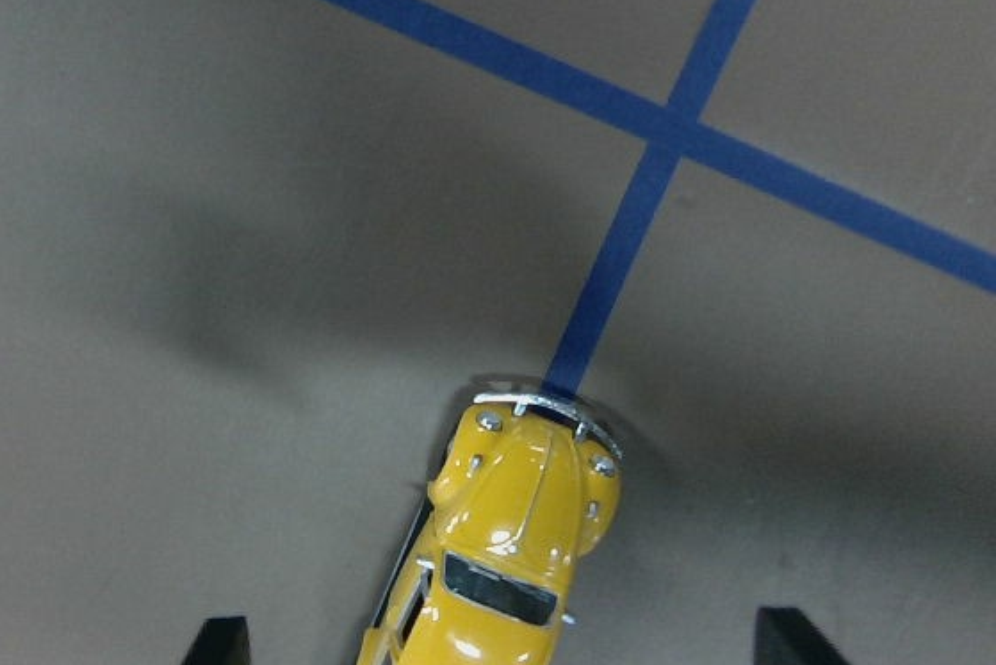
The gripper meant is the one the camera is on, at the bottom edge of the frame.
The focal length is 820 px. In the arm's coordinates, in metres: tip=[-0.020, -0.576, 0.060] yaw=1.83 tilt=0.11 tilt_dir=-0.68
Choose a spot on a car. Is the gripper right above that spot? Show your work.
Car: at (522, 498)
Going straight down, the gripper lands at: (496, 550)
Error right in the picture ≈ 0.007 m
Error up in the picture ≈ 0.011 m
Picture right, in the arm's axes = (cos(yaw), sin(yaw)) = (cos(1.83), sin(1.83)) = (-0.256, 0.967)
Picture up, in the arm's axes = (-sin(yaw), cos(yaw)) = (-0.967, -0.256)
Move = error right × picture right + error up × picture up = 0.007 × (-0.256, 0.967) + 0.011 × (-0.967, -0.256) = (-0.012, 0.004) m
Goal = tip + move = (-0.020, -0.576) + (-0.012, 0.004) = (-0.032, -0.572) m
Distance to move = √((-0.012)² + 0.004²) = 0.013 m
Lined up (within 0.02 m)? 0.013 < 0.02, so yes
